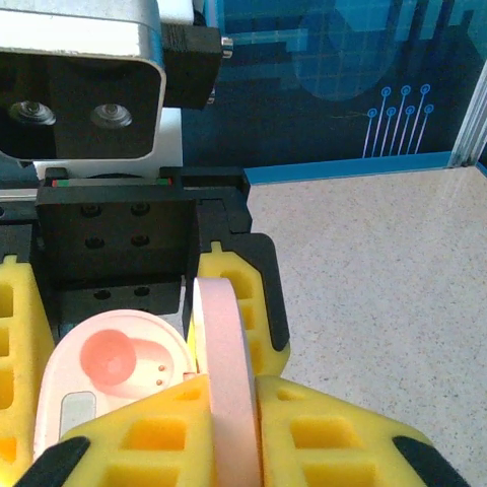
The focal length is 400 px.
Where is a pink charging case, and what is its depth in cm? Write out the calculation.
Pixel: (122, 355)
Endpoints: (39, 400), (174, 329)
Span in pixels = sqrt((174 - 39)**2 + (400 - 329)**2) = 153 px
Physical span ~ 3.8 cm
Distance from the camera = focal length * physical span / span in pixels = 400 * 3.8 / 153 = 9.9 cm
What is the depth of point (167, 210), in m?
0.141
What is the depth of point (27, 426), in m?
0.099
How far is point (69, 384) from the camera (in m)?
0.102
